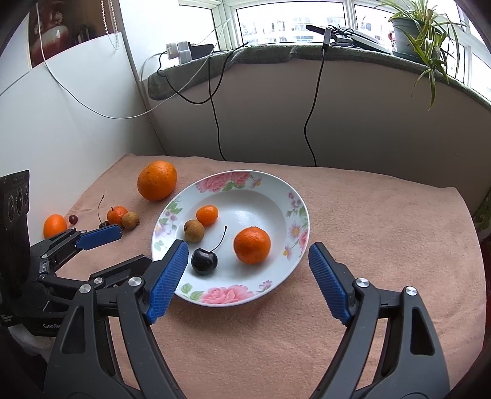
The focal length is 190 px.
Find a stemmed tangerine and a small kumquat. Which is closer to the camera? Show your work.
Stemmed tangerine: at (252, 245), depth ≈ 16.8 cm
Small kumquat: at (207, 214), depth ≈ 22.8 cm
Compare the depths: 16.8 < 22.8
Closer to the camera: stemmed tangerine
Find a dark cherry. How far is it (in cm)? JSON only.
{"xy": [204, 261], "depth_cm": 17.7}
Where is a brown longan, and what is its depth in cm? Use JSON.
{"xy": [194, 230], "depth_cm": 20.9}
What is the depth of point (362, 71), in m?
0.252
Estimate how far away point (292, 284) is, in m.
0.167
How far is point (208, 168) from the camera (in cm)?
33.4
